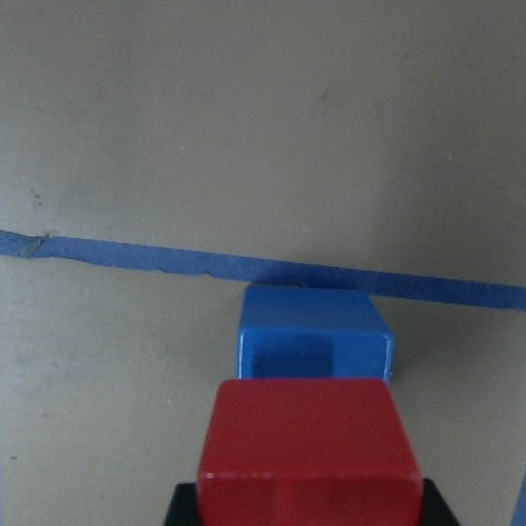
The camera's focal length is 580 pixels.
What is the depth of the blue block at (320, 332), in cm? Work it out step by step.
True size ≈ 4.8 cm
Opposite edges: (238, 330), (392, 335)
Apparent size = sqrt((392 - 238)^2 + (335 - 330)^2) = 154 px
Distance = focal length * true size / apparent size = 580 * 4.8 / 154 = 18.1 cm
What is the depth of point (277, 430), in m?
0.142
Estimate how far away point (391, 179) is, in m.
0.218
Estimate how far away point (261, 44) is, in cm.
20.5
